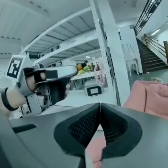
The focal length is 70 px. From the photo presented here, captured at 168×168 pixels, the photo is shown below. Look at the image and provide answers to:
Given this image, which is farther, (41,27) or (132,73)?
(132,73)

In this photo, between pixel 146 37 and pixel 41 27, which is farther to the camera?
pixel 146 37

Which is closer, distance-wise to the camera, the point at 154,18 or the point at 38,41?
the point at 38,41

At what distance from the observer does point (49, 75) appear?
6.61 inches

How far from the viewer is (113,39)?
94.6 cm

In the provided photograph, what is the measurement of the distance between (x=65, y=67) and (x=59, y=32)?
132.8cm

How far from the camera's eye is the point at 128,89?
1.077 meters

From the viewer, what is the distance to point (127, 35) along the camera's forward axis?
2.388 metres

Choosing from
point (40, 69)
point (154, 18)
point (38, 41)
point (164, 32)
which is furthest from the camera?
point (164, 32)

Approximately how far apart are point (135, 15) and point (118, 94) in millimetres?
5571

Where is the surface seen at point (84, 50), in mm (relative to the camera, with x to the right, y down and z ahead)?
(-19, -629, 1277)

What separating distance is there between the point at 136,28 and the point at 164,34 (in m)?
2.474

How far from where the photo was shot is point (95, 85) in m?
1.127

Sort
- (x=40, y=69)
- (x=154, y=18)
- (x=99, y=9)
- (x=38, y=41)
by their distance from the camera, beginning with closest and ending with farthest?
(x=40, y=69) < (x=99, y=9) < (x=38, y=41) < (x=154, y=18)

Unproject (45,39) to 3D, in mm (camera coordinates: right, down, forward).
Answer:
(-807, -826, 1209)

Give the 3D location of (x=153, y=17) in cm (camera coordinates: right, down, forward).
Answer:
(307.7, -298.8, 139.1)

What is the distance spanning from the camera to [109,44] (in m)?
1.003

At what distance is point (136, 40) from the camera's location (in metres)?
2.086

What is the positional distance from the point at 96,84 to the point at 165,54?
350.2cm

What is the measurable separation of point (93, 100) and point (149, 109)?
0.743 m

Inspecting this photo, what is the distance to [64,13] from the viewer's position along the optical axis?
1435mm

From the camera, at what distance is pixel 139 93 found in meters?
0.494

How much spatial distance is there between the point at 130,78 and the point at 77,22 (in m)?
2.708
